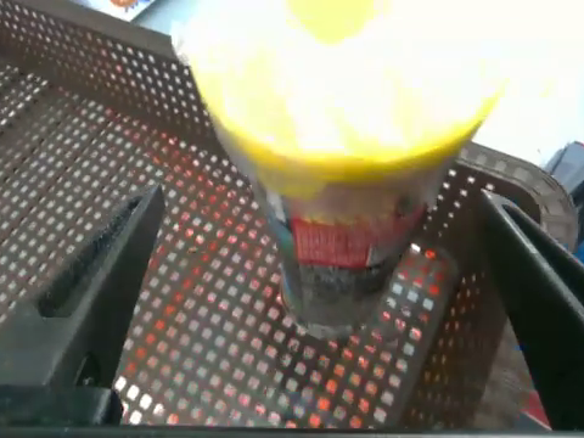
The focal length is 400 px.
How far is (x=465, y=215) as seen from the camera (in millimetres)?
256

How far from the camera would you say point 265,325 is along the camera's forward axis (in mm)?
280

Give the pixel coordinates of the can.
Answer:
[347, 158]

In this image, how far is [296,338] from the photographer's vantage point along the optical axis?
27.7cm

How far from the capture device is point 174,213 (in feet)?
1.04
